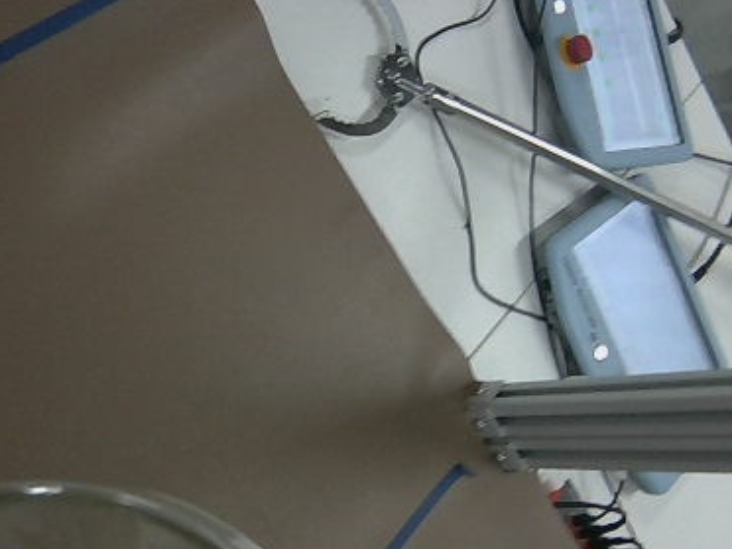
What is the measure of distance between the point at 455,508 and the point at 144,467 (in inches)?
10.01

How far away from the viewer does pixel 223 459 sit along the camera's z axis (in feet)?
1.798

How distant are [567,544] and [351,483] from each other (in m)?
0.233

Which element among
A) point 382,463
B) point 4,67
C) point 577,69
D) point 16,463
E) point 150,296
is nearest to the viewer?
point 16,463

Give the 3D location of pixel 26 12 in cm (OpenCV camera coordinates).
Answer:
(-19.0, -14.7, 51.1)

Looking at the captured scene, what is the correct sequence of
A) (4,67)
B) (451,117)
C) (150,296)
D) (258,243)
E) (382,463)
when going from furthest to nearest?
(451,117) → (382,463) → (258,243) → (150,296) → (4,67)

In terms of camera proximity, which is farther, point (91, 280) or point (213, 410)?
point (213, 410)

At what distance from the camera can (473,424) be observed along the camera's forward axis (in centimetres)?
69.2

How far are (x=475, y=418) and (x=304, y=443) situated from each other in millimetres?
158

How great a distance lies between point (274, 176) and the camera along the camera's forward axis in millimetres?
607

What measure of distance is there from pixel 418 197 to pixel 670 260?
365 mm

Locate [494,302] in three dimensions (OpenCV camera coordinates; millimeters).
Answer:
(121, 26, 872)

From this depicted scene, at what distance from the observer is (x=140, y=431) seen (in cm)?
51.5

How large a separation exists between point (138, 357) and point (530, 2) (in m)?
0.637

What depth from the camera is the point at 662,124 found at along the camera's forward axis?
1.066 m

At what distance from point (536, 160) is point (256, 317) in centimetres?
46.2

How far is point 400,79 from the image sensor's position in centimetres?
81.8

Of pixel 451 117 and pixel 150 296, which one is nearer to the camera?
pixel 150 296

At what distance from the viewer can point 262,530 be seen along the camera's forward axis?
1.834ft

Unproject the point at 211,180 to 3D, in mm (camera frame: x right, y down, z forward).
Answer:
(-97, -59, 574)

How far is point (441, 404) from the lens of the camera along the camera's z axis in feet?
2.216

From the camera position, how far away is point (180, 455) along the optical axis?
52.9 centimetres

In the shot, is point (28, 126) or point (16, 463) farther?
point (28, 126)
